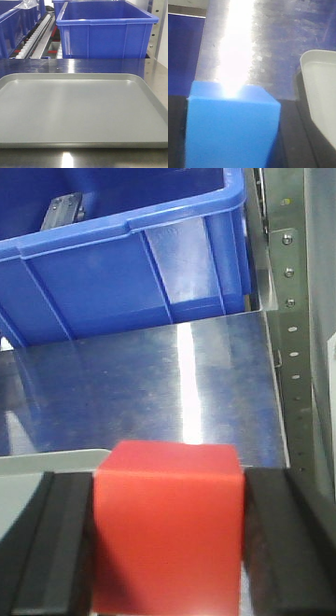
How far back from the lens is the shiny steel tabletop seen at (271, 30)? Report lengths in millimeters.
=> about 431 mm
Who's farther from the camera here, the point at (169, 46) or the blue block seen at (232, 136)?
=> the point at (169, 46)
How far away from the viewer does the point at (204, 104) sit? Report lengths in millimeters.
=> about 91 mm
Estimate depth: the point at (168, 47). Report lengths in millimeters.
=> about 1038 mm
